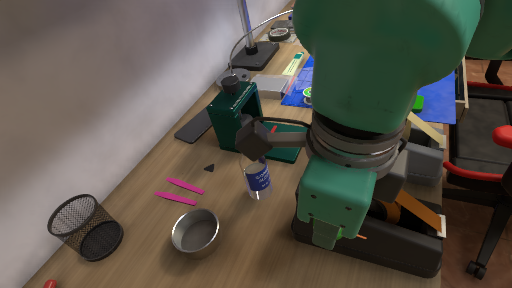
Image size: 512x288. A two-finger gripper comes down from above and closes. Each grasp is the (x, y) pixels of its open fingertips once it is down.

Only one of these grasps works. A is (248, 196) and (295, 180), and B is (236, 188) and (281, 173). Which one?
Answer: B

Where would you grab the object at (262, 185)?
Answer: [[237, 188], [280, 174]]

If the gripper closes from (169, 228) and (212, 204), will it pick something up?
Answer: No

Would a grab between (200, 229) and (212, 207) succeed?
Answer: Yes

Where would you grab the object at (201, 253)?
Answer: [[179, 257], [226, 231]]

